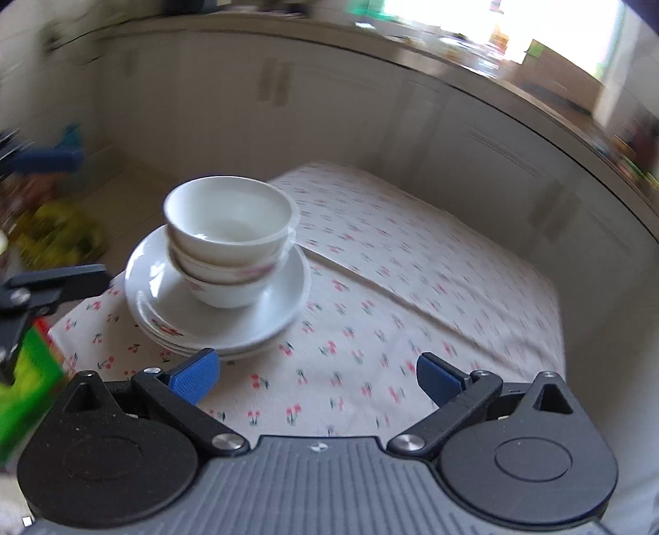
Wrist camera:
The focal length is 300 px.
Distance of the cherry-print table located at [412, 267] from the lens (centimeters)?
41.6cm.
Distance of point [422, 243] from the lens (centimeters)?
46.3cm.
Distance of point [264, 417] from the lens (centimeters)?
23.5cm.
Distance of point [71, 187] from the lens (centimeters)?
109.0cm.
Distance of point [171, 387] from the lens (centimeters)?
9.1cm.
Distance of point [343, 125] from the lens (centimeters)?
74.8cm.
